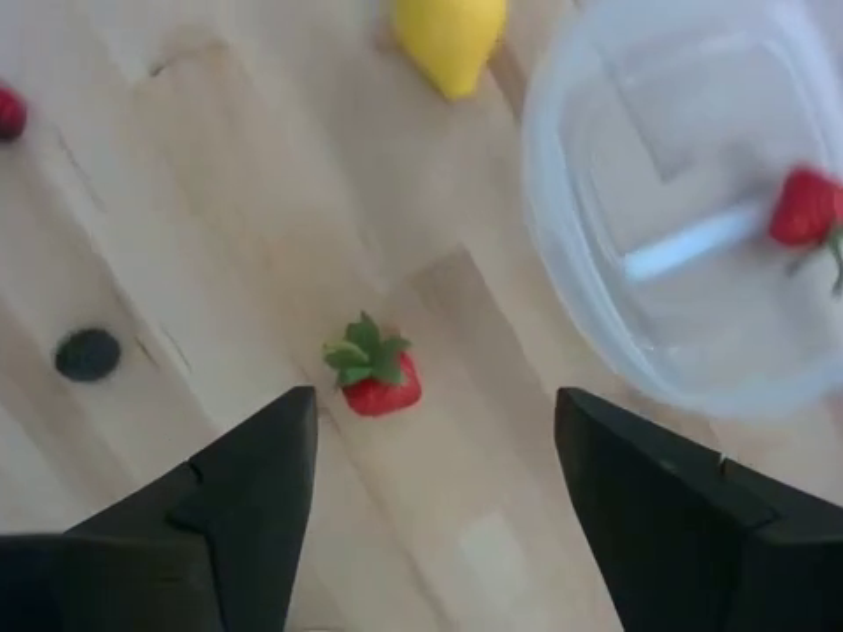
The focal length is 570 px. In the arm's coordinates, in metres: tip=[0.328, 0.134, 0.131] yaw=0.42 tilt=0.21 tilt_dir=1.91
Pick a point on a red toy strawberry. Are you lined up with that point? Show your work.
Red toy strawberry: pixel (378, 380)
Spot straight below the gripper: (414, 307)
Gap right in the image ≈ -0.015 m
Gap up in the image ≈ -0.025 m
Image right, in the arm's axes = (cos(yaw), sin(yaw)) = (cos(0.42), sin(0.42)) = (0.913, 0.408)
Image up, in the arm's axes = (-sin(yaw), cos(yaw)) = (-0.408, 0.913)
Move = gap right * image right + gap up * image up = -0.015 * (0.913, 0.408) + (-0.025) * (-0.408, 0.913) = (-0.003, -0.029) m
New position = tip + move = (0.328, 0.134) + (-0.003, -0.029) = (0.325, 0.105) m
Length of the move = sqrt((-0.003)^2 + (-0.029)^2) = 0.029 m
Lined up (within 0.02 m)? 0.029 >= 0.02, so no
